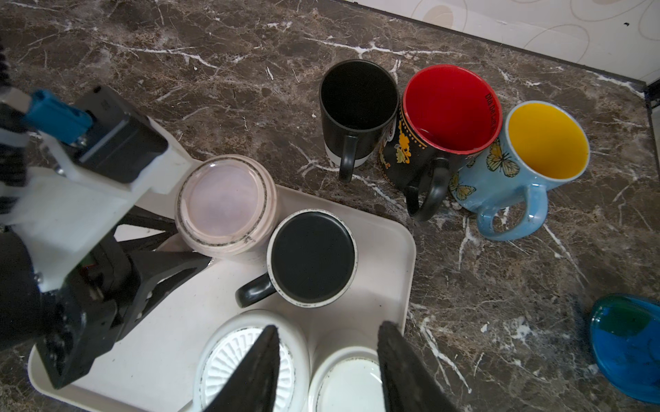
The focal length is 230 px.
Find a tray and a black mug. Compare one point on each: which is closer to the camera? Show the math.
Tray: at (141, 378), depth ≈ 24.8 cm
Black mug: at (312, 249), depth ≈ 20.2 cm
Compare the depths: 20.2 < 24.8
Closer to the camera: black mug
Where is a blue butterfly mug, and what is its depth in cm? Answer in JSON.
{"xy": [537, 155], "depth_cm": 27.3}
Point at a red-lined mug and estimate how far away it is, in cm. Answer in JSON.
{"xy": [448, 121], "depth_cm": 30.8}
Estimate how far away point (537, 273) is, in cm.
30.3
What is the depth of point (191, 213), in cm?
18.6
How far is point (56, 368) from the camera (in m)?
0.131
